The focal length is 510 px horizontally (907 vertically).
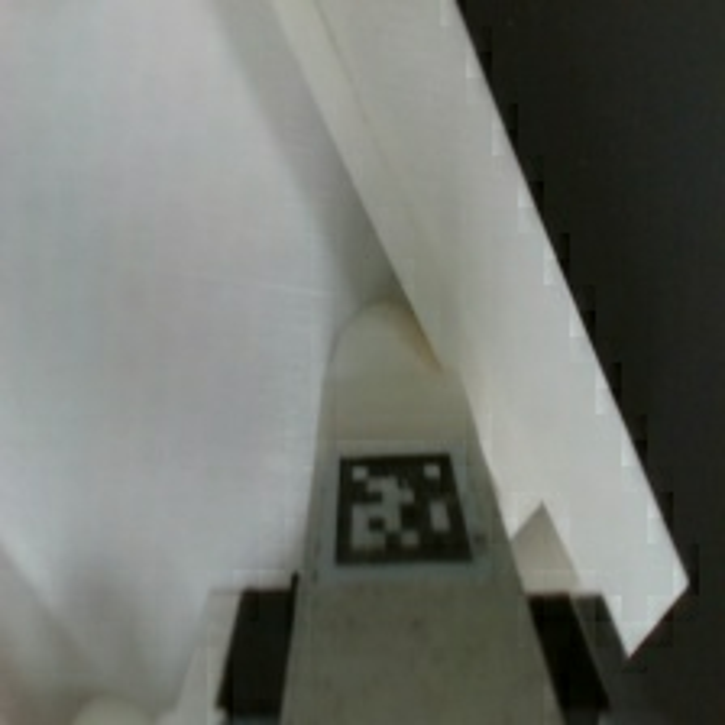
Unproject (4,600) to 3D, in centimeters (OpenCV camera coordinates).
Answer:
(-11.1, 4.2, 15.6)

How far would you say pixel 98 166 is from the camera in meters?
0.129

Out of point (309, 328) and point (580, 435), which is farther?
point (309, 328)

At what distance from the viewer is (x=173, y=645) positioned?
16.0 cm

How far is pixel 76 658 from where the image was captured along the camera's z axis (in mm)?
161

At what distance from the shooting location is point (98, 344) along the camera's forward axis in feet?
0.457

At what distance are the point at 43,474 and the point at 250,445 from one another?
0.060 meters

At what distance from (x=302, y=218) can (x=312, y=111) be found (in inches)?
0.61

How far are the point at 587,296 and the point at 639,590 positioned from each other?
0.145ft

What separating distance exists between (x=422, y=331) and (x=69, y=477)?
4.10 inches

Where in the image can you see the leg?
(406, 487)

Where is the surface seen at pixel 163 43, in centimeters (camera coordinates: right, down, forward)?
(-4.9, -4.2, 12.3)

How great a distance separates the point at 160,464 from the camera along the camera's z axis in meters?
0.147

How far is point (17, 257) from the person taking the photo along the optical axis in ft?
0.439

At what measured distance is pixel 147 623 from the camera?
0.158 meters

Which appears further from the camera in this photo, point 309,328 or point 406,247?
point 309,328

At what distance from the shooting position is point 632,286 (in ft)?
0.456
